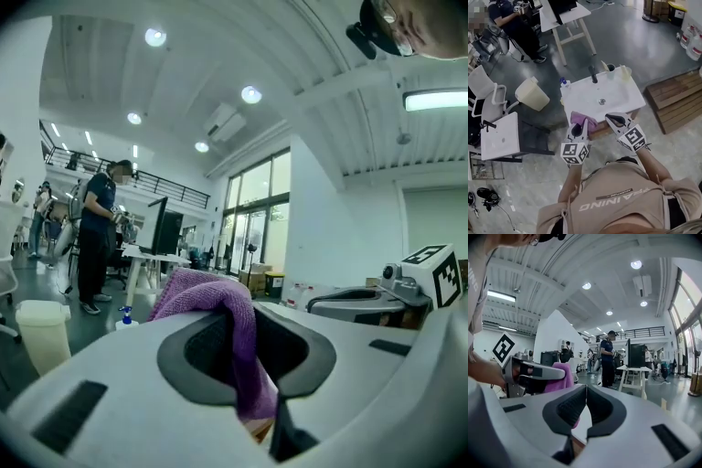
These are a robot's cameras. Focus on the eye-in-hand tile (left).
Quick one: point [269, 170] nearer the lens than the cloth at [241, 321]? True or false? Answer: False
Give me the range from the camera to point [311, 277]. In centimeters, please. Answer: 252
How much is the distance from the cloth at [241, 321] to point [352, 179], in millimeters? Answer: 3333
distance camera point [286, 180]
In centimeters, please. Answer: 384
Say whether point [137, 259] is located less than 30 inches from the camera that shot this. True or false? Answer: False
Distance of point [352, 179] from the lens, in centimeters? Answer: 214
